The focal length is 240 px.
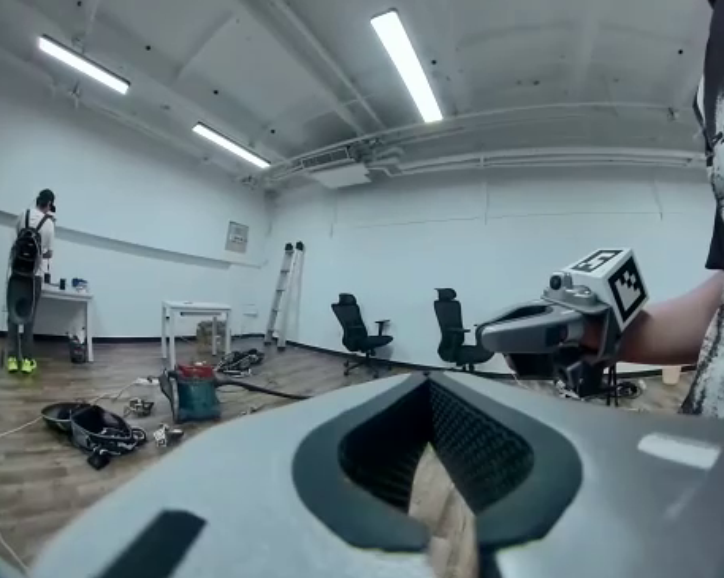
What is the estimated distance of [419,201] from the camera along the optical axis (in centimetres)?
324.6

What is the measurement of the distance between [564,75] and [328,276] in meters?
4.365

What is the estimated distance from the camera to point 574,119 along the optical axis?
183.2 cm

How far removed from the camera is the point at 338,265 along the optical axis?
3.945 metres

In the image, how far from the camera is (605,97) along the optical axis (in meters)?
1.396

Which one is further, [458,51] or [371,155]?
[371,155]

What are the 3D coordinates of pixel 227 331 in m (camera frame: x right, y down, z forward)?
(-1.765, 0.574, 3.101)

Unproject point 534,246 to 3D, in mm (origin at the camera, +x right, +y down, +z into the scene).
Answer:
(2071, -489, 2384)

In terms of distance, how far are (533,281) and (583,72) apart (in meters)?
2.646

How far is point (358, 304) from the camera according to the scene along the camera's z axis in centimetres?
369.7

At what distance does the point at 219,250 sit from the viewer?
419.2 cm

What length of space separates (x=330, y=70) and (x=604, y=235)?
12.290ft

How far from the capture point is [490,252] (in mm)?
2688

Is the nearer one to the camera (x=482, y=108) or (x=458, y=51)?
(x=458, y=51)

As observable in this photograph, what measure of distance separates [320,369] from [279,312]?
155.4 centimetres

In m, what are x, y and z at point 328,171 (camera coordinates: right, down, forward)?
(-0.547, -1.707, 3.352)

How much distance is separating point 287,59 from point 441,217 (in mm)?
2698

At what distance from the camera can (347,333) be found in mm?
3205

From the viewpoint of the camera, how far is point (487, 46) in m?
1.471

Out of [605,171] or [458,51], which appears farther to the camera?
[605,171]

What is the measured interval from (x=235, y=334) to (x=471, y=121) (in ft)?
17.361
